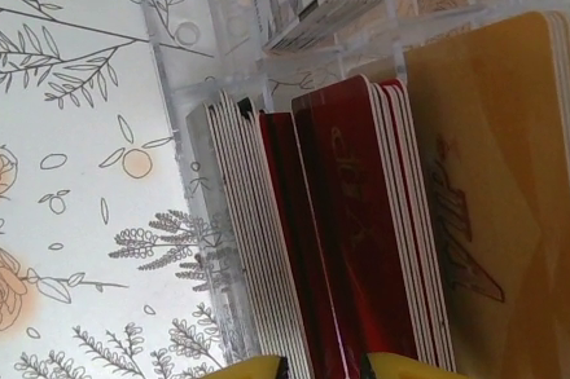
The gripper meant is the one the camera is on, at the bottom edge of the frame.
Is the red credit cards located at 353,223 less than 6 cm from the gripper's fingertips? yes
